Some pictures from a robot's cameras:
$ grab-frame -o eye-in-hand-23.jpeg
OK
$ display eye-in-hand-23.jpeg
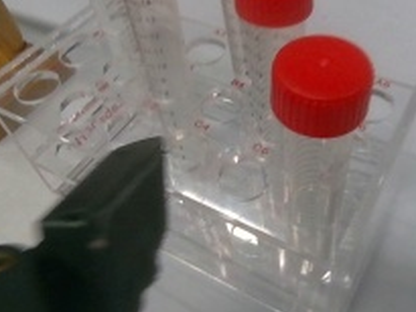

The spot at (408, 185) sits 208 millimetres from the camera.
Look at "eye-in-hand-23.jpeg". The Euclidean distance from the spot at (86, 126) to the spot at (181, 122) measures 36 millimetres.
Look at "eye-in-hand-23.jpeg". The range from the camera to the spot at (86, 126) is 172 millimetres.
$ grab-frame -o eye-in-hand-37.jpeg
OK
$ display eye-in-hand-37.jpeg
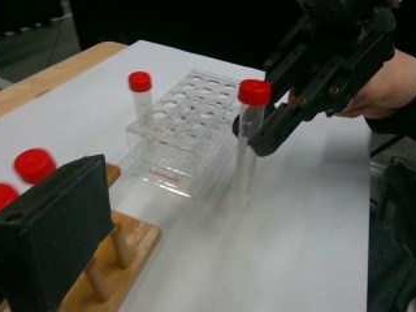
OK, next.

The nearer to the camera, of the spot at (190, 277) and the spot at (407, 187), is the spot at (407, 187).
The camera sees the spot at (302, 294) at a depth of 247 millimetres.
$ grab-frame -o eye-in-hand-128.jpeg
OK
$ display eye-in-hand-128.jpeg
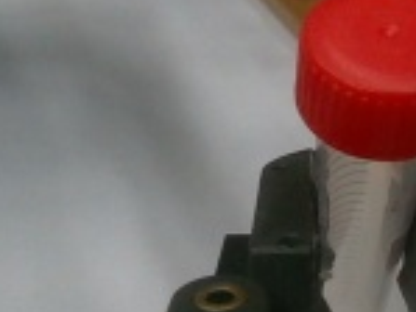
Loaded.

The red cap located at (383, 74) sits 54 millimetres from the camera.
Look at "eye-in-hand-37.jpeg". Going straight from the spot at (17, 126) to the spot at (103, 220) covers 394 millimetres.
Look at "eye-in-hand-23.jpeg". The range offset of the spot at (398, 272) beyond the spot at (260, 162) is 37 millimetres.
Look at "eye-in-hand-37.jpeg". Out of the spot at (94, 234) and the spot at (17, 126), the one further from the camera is the spot at (17, 126).
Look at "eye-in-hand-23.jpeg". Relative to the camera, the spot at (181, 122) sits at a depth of 164 millimetres.
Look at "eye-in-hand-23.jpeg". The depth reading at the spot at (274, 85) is 87 millimetres.
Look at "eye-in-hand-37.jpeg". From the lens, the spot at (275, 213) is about 311 millimetres away.
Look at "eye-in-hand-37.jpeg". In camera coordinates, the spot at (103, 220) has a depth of 83 millimetres.
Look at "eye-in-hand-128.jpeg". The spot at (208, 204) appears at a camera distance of 263 millimetres.
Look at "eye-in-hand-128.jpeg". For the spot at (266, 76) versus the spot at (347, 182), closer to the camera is the spot at (347, 182).
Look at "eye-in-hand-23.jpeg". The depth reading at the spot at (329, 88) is 81 millimetres.
